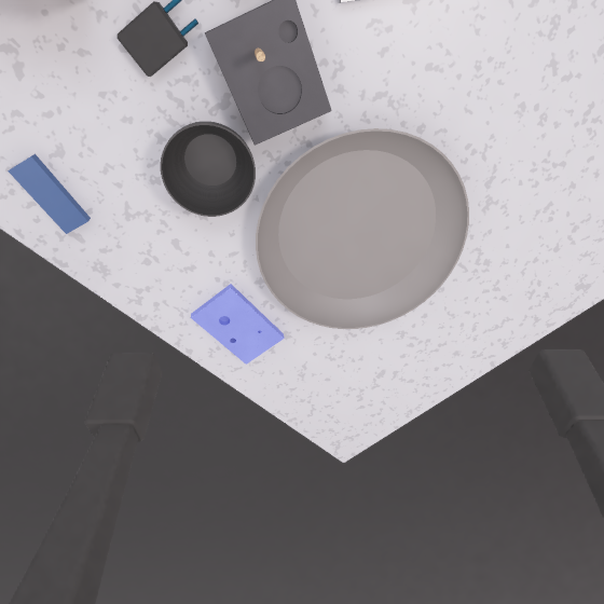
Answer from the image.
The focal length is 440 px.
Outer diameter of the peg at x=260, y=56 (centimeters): 0.6
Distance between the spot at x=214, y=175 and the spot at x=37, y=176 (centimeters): 16.0
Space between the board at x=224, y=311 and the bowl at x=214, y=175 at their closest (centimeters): 10.3
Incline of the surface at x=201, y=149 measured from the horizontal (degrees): 0
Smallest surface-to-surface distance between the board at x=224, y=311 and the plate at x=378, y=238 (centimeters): 4.1
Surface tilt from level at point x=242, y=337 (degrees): 1
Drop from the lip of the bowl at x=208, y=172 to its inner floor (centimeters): 3.8
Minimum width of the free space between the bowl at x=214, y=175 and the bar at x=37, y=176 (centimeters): 9.9
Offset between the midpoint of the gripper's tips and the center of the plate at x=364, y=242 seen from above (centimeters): 17.0
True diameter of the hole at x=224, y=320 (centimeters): 1.3
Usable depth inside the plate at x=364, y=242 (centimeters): 2.6
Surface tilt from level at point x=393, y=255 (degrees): 0
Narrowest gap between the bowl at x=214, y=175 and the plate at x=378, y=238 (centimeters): 1.8
